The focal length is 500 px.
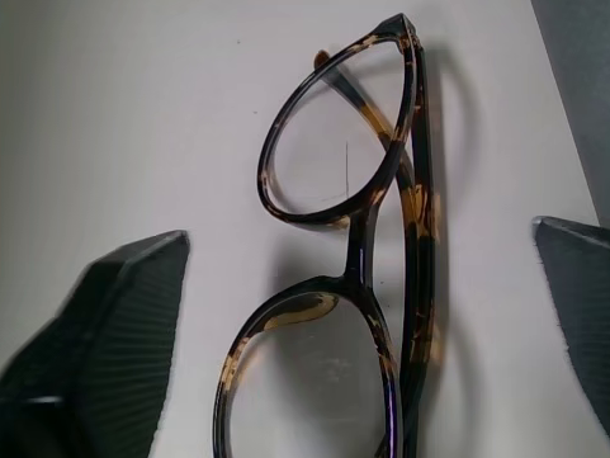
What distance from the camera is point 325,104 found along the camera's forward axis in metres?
0.15

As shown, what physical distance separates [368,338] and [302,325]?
0.02 meters

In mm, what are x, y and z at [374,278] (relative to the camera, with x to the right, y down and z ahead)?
(17, 12, 123)

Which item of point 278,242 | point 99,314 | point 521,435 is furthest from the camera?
point 278,242

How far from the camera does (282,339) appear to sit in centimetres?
12.3

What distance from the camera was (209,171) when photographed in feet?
0.48

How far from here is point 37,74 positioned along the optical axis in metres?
0.18

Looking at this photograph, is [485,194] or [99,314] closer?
[99,314]

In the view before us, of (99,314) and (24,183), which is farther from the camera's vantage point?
(24,183)

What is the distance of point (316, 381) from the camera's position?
4.62 inches

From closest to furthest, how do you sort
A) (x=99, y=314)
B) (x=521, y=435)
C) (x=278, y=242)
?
1. (x=99, y=314)
2. (x=521, y=435)
3. (x=278, y=242)

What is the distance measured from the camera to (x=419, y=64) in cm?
13.4

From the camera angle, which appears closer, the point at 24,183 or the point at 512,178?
the point at 512,178

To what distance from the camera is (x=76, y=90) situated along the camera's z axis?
17.2cm

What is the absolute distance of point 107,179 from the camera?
0.15 m

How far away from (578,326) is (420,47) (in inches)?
3.50

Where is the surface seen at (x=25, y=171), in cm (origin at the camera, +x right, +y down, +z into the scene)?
(-9.0, -1.9, 16.2)

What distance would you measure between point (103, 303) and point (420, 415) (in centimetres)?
7.3

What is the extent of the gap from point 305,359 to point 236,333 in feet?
0.06

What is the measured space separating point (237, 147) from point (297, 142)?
0.060 feet

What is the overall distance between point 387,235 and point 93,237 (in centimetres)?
8.5

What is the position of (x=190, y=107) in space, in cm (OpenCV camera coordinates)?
(-3.6, -3.9, 15.8)

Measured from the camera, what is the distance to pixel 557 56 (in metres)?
0.13
